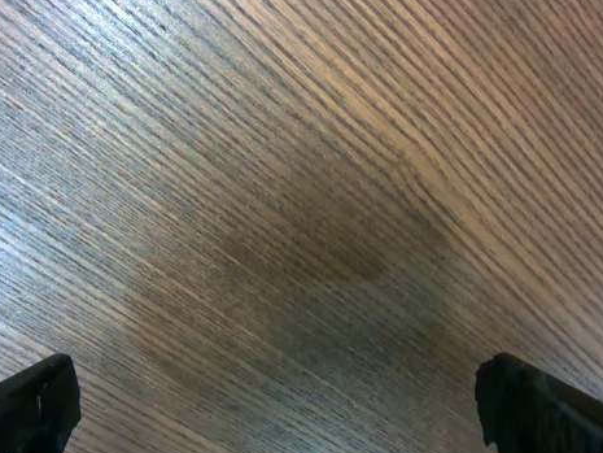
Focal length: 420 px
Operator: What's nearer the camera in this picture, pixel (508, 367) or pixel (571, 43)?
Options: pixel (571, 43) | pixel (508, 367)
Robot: pixel (508, 367)
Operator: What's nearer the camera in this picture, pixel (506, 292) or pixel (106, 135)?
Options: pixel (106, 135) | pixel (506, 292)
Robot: pixel (106, 135)
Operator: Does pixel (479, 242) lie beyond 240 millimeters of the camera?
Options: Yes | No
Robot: No
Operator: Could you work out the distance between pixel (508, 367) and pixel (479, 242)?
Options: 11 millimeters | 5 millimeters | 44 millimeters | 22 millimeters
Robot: 44 millimeters
